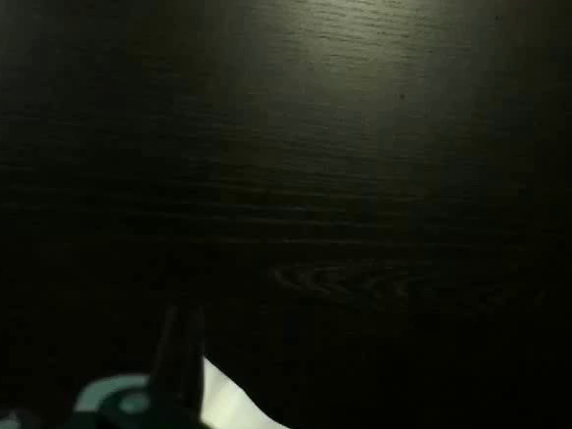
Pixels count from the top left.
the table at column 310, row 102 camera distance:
0.540 meters
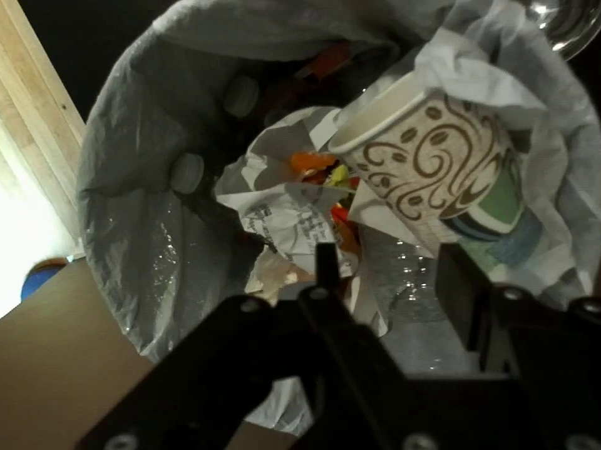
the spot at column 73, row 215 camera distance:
1.415 meters
